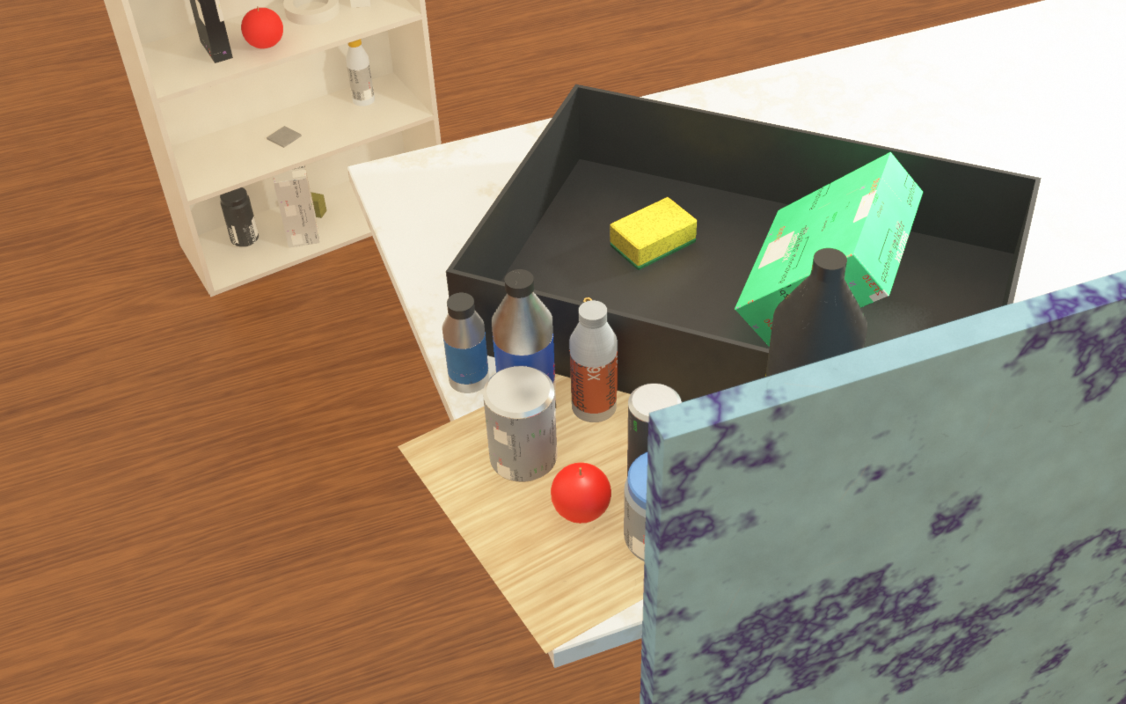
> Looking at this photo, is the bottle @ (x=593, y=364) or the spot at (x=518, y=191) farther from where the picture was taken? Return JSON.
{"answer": "spot at (x=518, y=191)"}
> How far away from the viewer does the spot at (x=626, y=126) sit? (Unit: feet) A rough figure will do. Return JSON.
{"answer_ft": 6}
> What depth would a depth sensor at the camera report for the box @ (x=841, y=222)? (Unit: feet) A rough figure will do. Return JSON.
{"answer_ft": 5}
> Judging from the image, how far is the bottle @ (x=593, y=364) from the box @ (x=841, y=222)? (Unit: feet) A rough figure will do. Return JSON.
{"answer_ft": 1}
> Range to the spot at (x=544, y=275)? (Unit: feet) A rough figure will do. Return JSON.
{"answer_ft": 5}
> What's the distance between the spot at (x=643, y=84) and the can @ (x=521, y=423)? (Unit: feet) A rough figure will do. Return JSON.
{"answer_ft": 7}
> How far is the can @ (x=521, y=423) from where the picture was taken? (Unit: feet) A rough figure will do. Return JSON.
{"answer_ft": 4}
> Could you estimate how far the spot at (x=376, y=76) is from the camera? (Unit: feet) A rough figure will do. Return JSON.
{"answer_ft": 10}
